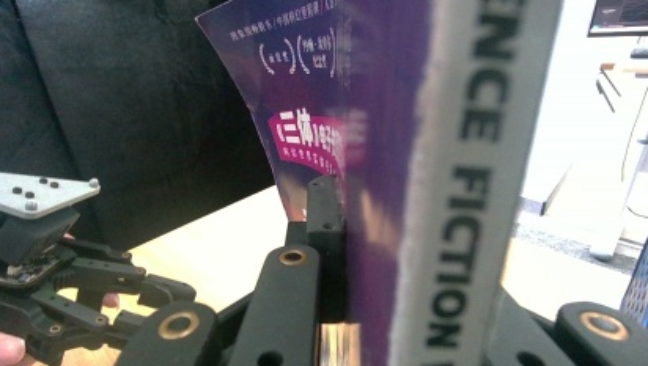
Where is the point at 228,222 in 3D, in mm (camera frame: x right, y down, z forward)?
(-156, 64, 559)

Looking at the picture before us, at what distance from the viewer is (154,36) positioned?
42.69 inches

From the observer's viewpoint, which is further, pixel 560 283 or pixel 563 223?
pixel 563 223

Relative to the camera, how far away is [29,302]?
19.7cm

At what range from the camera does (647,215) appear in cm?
160.7

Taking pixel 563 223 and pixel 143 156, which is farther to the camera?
pixel 563 223

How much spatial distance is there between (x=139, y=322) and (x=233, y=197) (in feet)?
4.260

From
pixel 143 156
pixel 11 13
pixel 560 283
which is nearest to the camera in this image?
pixel 560 283

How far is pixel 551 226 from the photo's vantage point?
1.552 metres

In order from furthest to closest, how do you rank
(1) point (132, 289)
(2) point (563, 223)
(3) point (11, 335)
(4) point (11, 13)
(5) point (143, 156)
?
1. (2) point (563, 223)
2. (5) point (143, 156)
3. (4) point (11, 13)
4. (1) point (132, 289)
5. (3) point (11, 335)

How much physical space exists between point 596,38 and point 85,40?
1872 mm

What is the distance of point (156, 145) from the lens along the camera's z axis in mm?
1189

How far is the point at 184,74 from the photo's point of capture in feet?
3.886

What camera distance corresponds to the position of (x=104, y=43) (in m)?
1.004

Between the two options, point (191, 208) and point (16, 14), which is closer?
point (16, 14)

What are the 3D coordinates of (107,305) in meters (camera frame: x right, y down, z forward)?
(-0.167, 0.095, 0.261)

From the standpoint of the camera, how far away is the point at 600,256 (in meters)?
1.351

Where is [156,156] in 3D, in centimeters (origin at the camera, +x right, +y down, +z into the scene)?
(-59.2, -9.5, 120.0)

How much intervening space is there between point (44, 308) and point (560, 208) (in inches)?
79.06

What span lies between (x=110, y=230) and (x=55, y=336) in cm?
114.8

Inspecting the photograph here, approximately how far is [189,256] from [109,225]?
2.892 ft

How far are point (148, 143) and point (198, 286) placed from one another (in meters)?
0.915

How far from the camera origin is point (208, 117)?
4.239 ft
